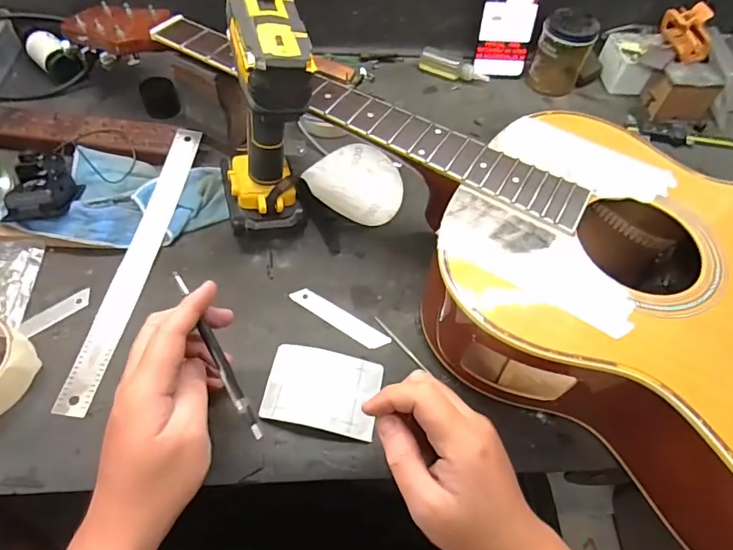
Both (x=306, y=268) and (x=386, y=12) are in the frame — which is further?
(x=386, y=12)

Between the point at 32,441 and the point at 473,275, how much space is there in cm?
37.3

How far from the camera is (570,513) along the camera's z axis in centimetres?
108.0

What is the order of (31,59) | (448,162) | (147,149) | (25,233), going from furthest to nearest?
(31,59) > (147,149) > (25,233) > (448,162)

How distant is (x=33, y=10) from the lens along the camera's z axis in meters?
0.624

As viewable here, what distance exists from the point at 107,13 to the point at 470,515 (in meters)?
0.668

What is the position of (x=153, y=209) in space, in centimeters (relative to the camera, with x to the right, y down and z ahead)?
(-22.5, -6.9, 50.0)

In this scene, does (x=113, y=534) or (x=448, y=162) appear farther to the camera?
(x=448, y=162)

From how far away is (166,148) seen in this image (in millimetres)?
541

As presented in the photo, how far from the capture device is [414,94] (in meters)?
0.659

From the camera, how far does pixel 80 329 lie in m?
0.430

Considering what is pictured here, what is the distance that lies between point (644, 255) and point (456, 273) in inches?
8.30

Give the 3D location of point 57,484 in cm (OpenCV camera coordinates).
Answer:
(-23.9, 16.2, 36.5)

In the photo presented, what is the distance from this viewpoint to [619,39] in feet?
2.314

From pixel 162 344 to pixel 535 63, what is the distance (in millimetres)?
629

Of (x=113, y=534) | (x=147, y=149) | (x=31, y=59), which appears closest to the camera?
(x=113, y=534)

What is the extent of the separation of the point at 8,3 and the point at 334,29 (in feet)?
1.381

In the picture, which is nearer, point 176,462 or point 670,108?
point 176,462

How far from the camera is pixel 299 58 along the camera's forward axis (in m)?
0.343

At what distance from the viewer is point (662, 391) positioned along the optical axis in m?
0.318

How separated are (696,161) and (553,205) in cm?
39.1

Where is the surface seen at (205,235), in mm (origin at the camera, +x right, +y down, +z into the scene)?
(-170, -42, 498)

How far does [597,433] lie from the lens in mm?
398
